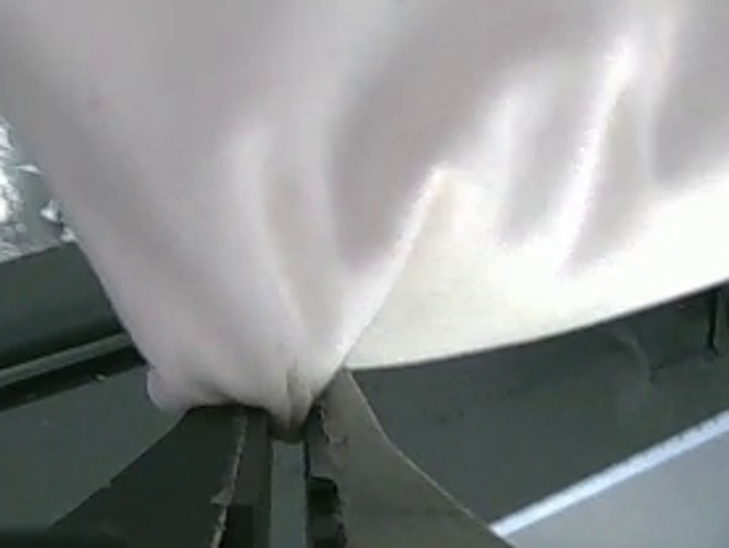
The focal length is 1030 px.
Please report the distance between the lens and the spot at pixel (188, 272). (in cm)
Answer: 12.1 centimetres
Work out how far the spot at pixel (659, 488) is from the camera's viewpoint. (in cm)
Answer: 47.3 centimetres
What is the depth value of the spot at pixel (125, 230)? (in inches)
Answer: 4.9 inches
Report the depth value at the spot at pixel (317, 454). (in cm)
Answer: 10.6 centimetres
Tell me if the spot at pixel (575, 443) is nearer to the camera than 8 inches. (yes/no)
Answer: No
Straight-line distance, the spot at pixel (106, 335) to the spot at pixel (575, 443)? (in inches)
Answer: 8.3 inches
